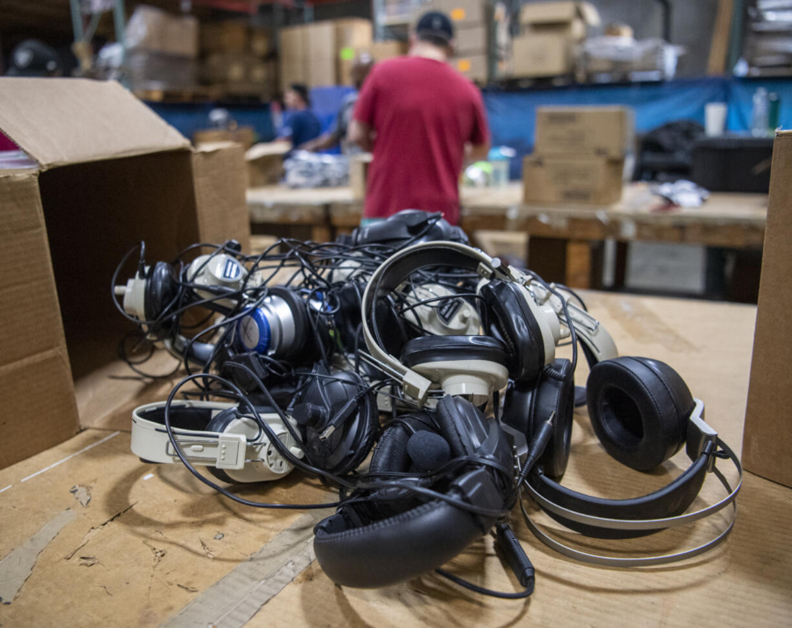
The estimated length of the pile of headphones is fifty-eight centimetres.
The black headphone @ [629, 437] is approximately nineteen centimetres in width.
Lengthwise, the headphone ear cushion @ [542, 409] comes in at around ten centimetres.
The padded headband @ [396, 276] is approximately thirteen centimetres in width.
